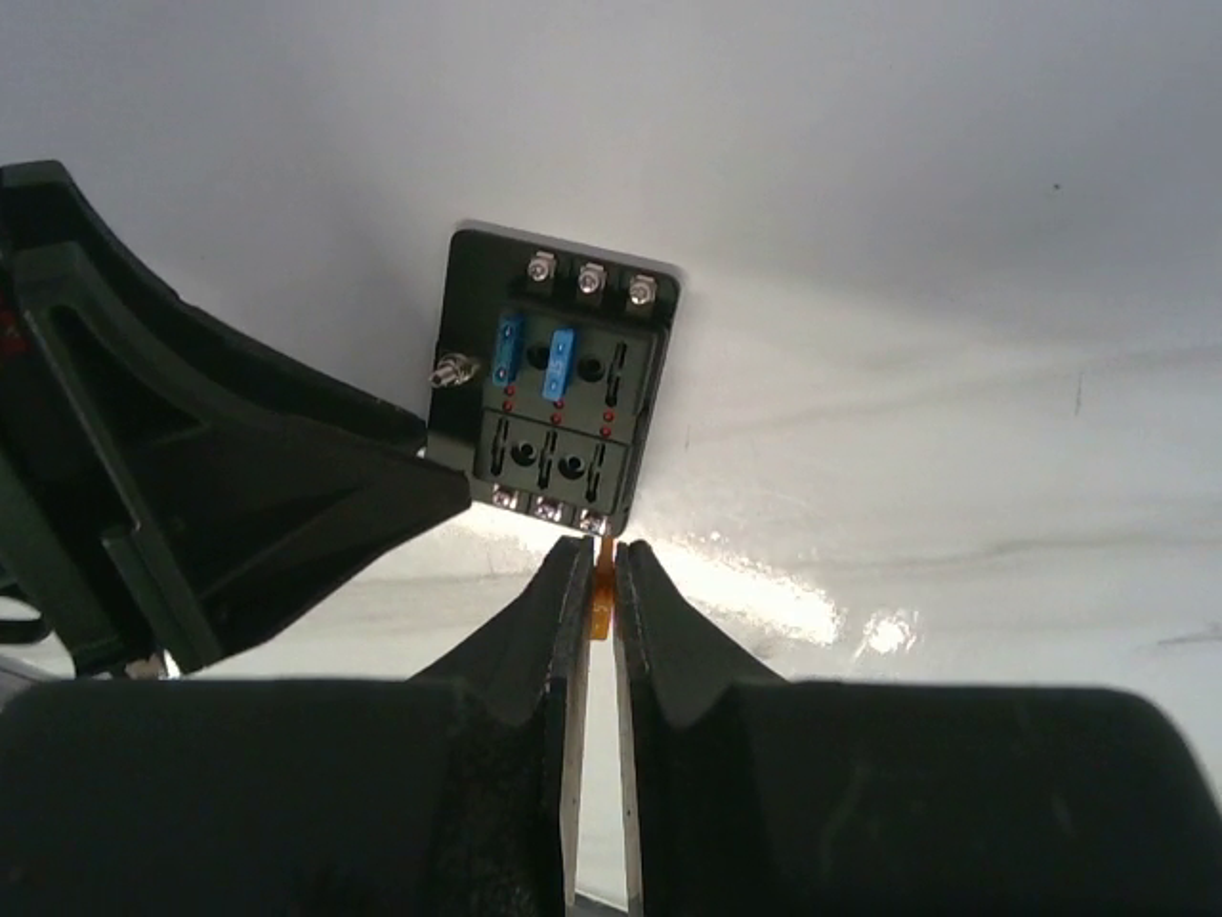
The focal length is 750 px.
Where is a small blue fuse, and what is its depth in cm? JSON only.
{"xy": [558, 373], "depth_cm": 20.5}
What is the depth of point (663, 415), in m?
0.23
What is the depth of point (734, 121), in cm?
20.3
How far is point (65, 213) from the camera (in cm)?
16.5
